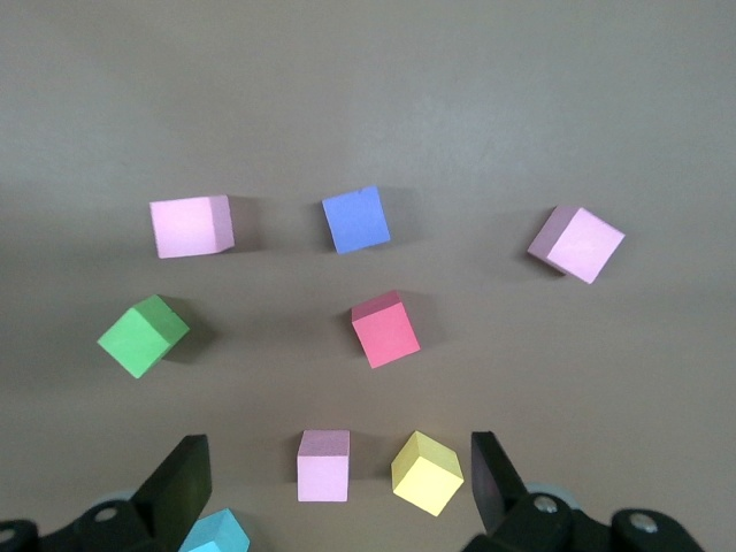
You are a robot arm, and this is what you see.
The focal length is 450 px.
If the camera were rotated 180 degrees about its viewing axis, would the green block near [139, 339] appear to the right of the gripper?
yes
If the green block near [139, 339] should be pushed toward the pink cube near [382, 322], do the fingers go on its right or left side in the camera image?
left
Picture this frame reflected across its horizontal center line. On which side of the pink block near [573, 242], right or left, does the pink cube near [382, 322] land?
left
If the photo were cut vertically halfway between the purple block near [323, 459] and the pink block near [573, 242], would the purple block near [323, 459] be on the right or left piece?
left
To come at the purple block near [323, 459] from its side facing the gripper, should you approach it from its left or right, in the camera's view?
right
